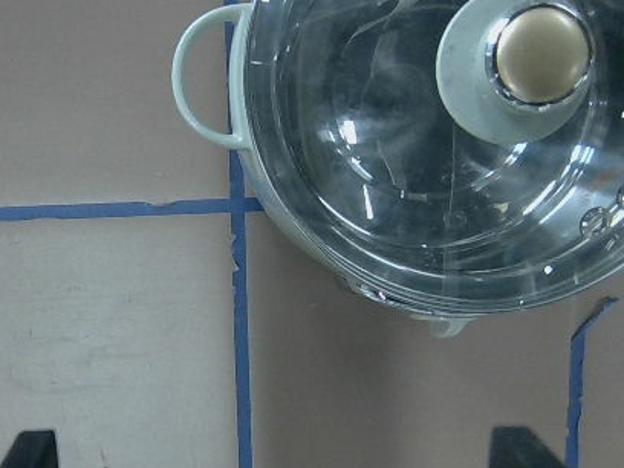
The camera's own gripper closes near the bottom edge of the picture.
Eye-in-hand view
Taken left-right from the claw, the pot near [461, 86] is located 9 centimetres right.
To be level with the pot near [461, 86], the gripper must still advance 18 centimetres.
